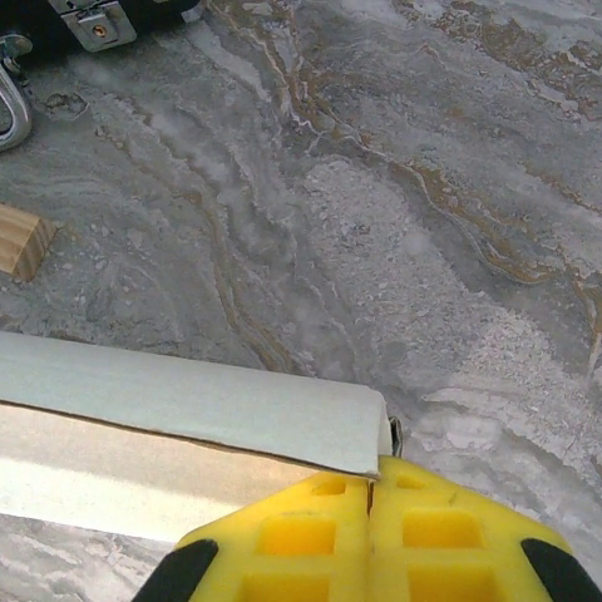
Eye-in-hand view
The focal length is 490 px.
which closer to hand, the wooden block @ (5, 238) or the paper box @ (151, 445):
The paper box
